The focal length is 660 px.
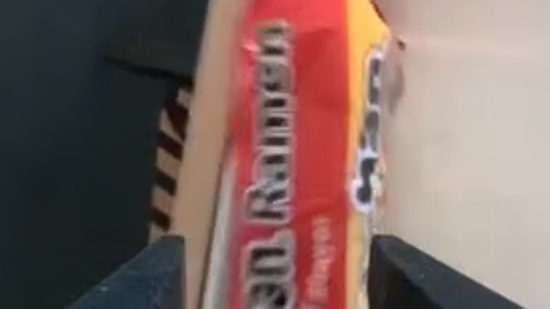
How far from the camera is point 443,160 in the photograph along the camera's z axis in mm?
223

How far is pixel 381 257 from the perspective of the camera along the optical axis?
0.330 ft

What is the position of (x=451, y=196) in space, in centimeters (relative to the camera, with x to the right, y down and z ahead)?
(5.8, 1.4, 22.2)

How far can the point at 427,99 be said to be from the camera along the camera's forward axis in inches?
8.81

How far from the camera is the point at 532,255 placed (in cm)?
22.2

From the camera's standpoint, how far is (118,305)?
76 mm

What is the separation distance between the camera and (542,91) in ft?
0.738

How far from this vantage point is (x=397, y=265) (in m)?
0.094

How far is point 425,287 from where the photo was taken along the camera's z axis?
86 mm

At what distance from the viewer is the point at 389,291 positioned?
9.7 centimetres
